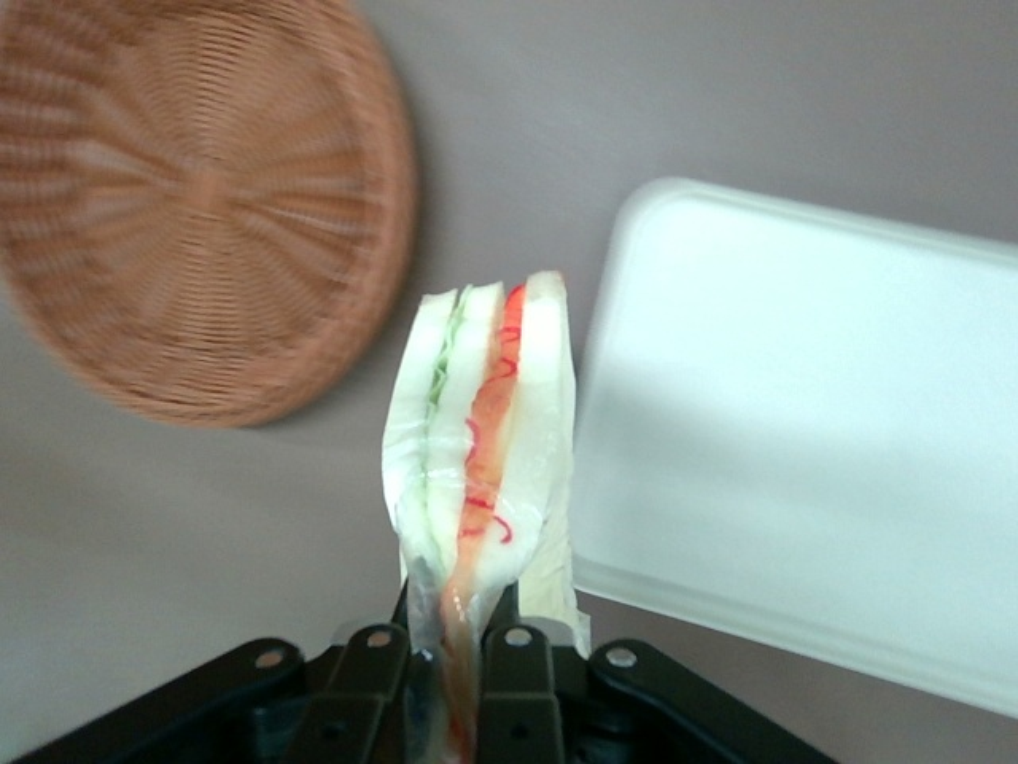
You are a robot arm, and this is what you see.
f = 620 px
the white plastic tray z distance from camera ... 377 millimeters
